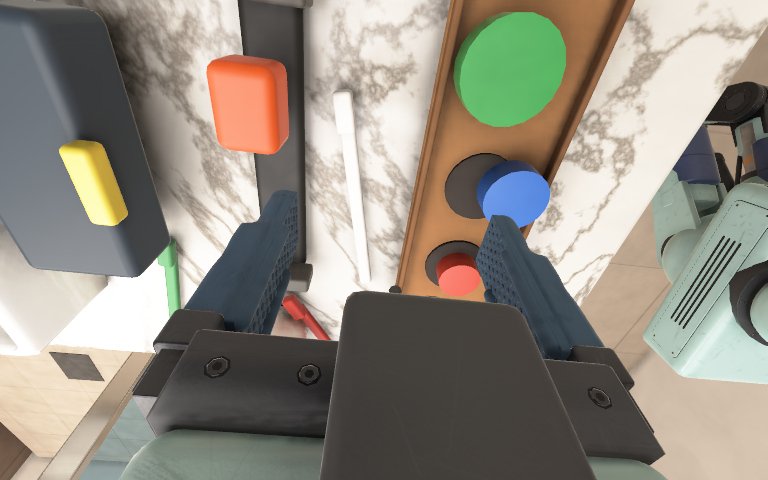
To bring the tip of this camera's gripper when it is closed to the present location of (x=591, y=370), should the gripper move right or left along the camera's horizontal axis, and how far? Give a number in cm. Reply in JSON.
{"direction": "right", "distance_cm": 4.3}

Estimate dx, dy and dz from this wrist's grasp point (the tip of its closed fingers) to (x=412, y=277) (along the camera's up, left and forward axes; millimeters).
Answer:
(-42, -23, 159)

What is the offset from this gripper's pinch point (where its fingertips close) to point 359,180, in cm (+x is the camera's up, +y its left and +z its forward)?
(4.4, 2.5, 11.9)

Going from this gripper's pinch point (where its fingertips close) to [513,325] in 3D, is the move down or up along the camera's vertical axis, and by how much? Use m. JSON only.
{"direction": "down", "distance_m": 0.020}

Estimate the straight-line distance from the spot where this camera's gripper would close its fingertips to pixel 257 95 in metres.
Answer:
0.10

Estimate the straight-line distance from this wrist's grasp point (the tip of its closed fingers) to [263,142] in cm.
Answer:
9.3

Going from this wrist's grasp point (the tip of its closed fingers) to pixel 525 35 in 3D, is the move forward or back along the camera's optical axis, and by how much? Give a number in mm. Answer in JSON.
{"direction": "forward", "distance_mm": 21}

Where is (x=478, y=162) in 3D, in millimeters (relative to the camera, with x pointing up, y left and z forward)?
(57, -70, 245)

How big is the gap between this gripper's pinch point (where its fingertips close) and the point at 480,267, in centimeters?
4.7

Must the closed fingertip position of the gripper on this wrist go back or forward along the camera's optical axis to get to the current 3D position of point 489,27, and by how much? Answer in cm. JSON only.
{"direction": "forward", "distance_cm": 1.9}

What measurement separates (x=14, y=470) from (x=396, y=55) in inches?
154.30

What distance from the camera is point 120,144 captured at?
0.701ft

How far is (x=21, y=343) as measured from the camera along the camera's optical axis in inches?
10.78

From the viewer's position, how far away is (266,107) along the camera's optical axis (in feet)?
0.58

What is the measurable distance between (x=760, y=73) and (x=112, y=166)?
5.466 feet

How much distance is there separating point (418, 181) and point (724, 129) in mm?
1495

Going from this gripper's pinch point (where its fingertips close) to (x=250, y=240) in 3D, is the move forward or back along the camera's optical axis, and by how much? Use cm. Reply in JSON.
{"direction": "back", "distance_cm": 4.6}

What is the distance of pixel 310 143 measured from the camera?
267mm

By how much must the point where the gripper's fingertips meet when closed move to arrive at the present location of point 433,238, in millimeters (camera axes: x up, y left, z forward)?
(-4, -40, 132)

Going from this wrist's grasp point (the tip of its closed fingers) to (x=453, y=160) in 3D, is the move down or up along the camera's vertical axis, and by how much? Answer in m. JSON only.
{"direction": "up", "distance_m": 0.054}
